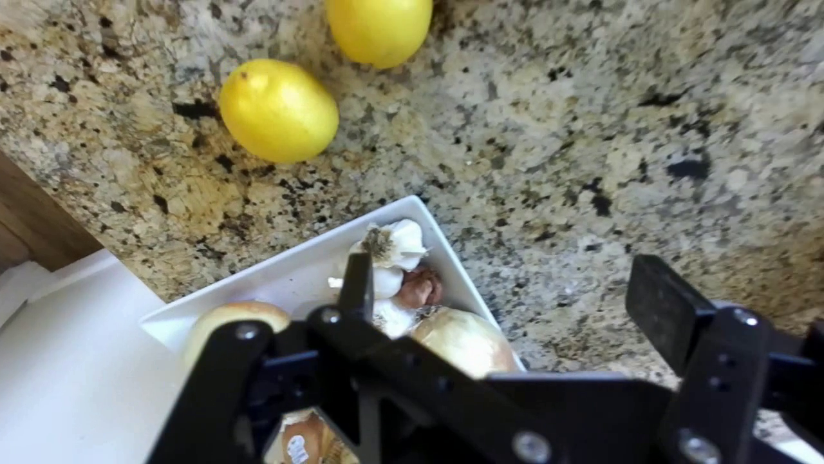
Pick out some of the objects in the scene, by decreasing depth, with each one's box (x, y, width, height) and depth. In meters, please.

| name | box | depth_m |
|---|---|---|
| white rectangular dish | [140, 196, 360, 160] | 0.396 |
| yellow onion | [409, 307, 111, 72] | 0.361 |
| white garlic bulb | [350, 219, 77, 52] | 0.328 |
| yellow lemon | [219, 59, 120, 104] | 0.266 |
| yellow lemon | [326, 0, 107, 69] | 0.245 |

